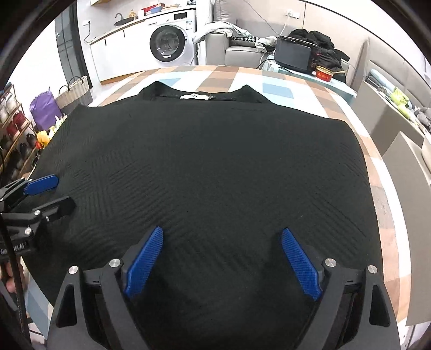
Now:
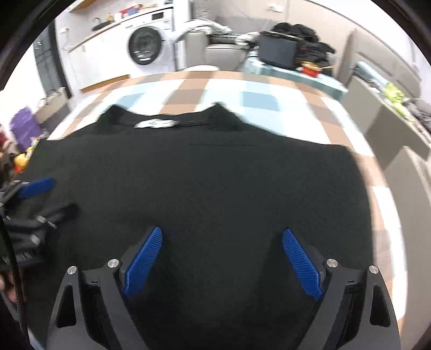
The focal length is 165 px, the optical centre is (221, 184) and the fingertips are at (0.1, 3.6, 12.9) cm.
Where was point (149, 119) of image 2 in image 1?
[190, 93]
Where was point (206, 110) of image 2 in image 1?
[235, 91]
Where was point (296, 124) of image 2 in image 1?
[307, 109]
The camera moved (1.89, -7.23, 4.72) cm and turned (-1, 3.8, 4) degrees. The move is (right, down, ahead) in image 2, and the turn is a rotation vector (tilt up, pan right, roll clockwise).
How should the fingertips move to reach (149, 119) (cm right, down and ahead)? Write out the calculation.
In image 1: (190, 93)
Lens distortion: too large to triangulate
Depth ≈ 22.5 cm
Right of the camera ≈ -11.3 cm
Down from the camera ≈ -10.2 cm
From the fingertips = (right, down, depth) − fingertips = (-11.3, -10.2, 22.5) − (0.1, 3.6, 12.9) = (-11.4, -13.8, 9.6) cm
Between the fingers? no
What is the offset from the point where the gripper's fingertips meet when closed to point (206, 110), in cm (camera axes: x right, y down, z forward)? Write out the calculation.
In image 1: (235, 91)
Lens distortion: too large to triangulate
Depth ≈ 22.0 cm
Right of the camera ≈ -2.2 cm
Down from the camera ≈ -10.7 cm
From the fingertips = (right, down, depth) − fingertips = (-2.2, -10.7, 22.0) − (0.1, 3.6, 12.9) = (-2.3, -14.3, 9.1) cm
Between the fingers? no
